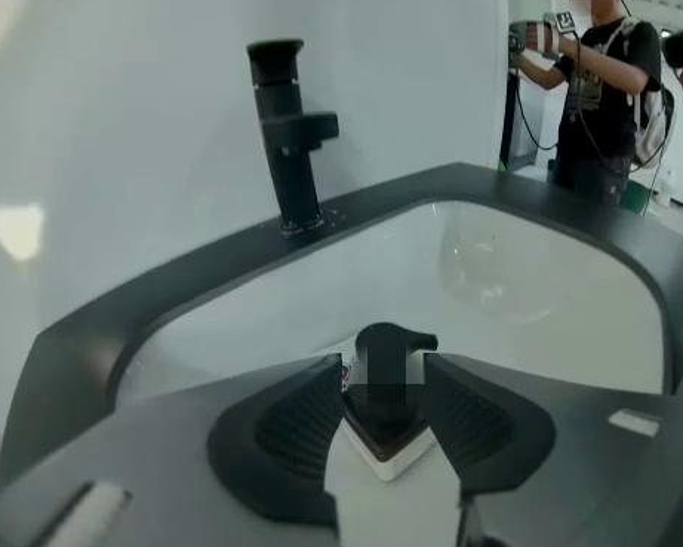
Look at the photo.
Query: From the camera's point of view, is pixel (452,446) more than 0.03 metres away? Return a boolean.
Result: true
Query: depth from camera for pixel (477,261)
A rough figure will do.
Result: Pixel (477,261) sits about 0.27 metres away.
Query: Is distance camera to pixel (295,120) smaller than 0.04 metres? Return a boolean.
Result: false
Query: Is pixel (424,264) nearer the camera than pixel (531,237) is? Return a boolean.
Result: false
Query: Report the depth value at pixel (417,194). A rough figure will do.
Result: I'd say 0.30 metres.
